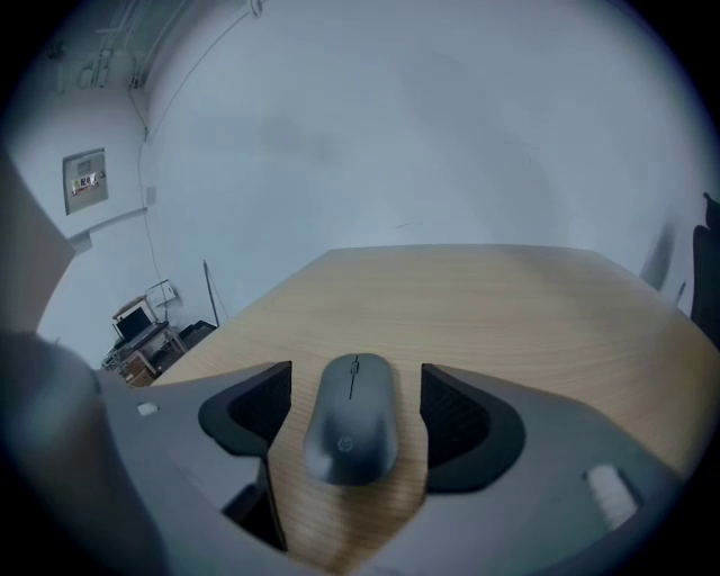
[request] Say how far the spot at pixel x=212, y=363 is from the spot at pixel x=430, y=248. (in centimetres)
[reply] 54.6
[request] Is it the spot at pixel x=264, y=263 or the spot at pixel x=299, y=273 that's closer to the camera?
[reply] spot at pixel x=299, y=273
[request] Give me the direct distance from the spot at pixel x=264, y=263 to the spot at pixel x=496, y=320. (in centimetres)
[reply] 86.0
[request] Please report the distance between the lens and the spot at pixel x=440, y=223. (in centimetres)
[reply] 47.0
